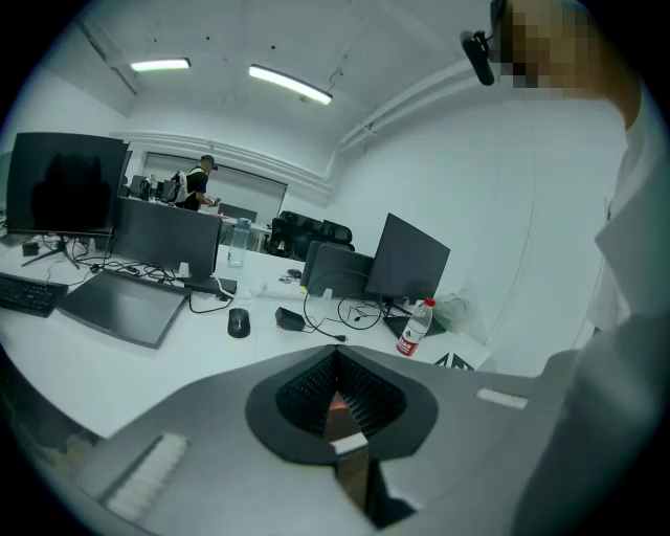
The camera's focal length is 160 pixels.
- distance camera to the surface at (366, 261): 753 millimetres
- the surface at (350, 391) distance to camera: 87 millimetres
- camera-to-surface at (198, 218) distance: 444 millimetres
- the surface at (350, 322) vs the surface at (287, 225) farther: the surface at (287, 225)
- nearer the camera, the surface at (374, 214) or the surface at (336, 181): the surface at (374, 214)
